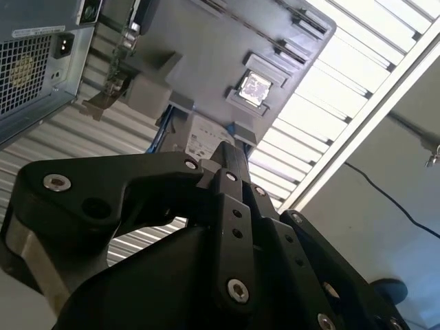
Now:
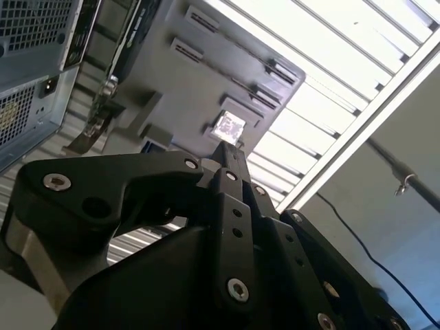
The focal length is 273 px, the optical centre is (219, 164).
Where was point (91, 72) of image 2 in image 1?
[107, 34]
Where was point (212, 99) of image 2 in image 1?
[235, 57]
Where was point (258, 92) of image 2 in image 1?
[286, 45]
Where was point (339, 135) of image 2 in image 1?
[372, 94]
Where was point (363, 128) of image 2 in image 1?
[397, 86]
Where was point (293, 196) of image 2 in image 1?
[320, 167]
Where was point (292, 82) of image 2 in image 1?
[324, 31]
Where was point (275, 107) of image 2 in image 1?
[304, 62]
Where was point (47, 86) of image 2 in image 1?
[62, 47]
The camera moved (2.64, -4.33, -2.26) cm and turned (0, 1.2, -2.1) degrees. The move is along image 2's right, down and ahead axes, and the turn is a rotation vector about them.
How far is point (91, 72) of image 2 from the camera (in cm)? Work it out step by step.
In image 1: (107, 34)
Lens distortion: small
With the camera's turn undone = (107, 34) rotated by (0, -1.2, 2.1) degrees = (105, 29)
Parallax in y = 29 - 72 = -43 px
Pixels from centre = 29 - 164 = -135 px
Depth = (focal length * move down - pixels from centre * move ahead) / parallax = (273 * (-4.33) - (-135) * (-2.26)) / (-43) = (-1182.09 - 305.1) / (-43) = -1487.19 / (-43) = 34.6 cm
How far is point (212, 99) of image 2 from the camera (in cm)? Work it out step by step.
In image 1: (235, 57)
Lens distortion: small
With the camera's turn undone = (235, 57) rotated by (0, -1.2, 2.1) degrees = (233, 58)
Parallax in y = 58 - 99 = -41 px
Pixels from centre = 58 - 164 = -106 px
Depth = (focal length * move down - pixels from centre * move ahead) / parallax = (273 * (-4.33) - (-106) * (-2.26)) / (-41) = (-1182.09 - 239.56) / (-41) = -1421.65 / (-41) = 34.7 cm
